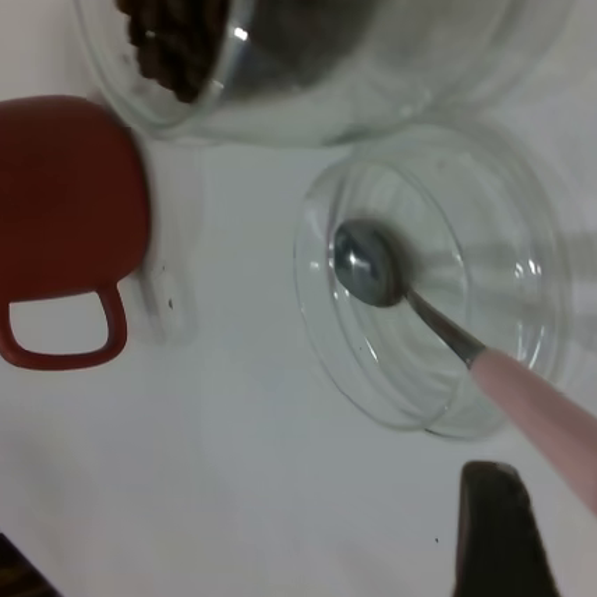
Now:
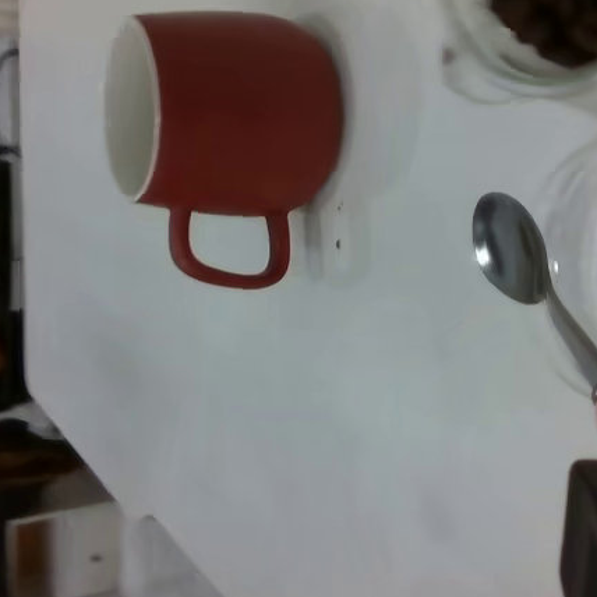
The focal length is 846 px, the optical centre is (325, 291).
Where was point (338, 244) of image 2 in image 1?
[170, 304]
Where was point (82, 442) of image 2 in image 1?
[29, 549]
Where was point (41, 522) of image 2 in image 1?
out of view
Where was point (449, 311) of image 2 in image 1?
[271, 350]
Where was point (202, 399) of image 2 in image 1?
[109, 483]
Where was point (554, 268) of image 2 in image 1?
[336, 289]
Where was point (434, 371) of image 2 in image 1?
[275, 413]
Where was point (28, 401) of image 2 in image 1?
hidden
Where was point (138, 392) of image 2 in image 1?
[60, 488]
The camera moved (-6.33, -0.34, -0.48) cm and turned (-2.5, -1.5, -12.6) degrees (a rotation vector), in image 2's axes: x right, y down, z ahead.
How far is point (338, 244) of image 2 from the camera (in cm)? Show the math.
Same point in image 1: (170, 304)
Lens distortion: small
Without the rotation = (170, 304) rotated by (2.5, 1.5, 12.6) degrees = (197, 236)
Parallax in x = 197 - 338 = -141 px
Pixels from centre = 197 - 325 = -128 px
Depth = (focal length × move right - pixels from centre × move ahead) / parallax = (846 × (-6.33) - (-128) × (-0.48)) / (-141) = (-5355.18 - 61.44) / (-141) = -5416.62 / (-141) = 38.4 cm
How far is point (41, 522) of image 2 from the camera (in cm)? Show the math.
Same point in image 1: out of view, so can't triangulate
Depth by eye ≈ 300.8 cm
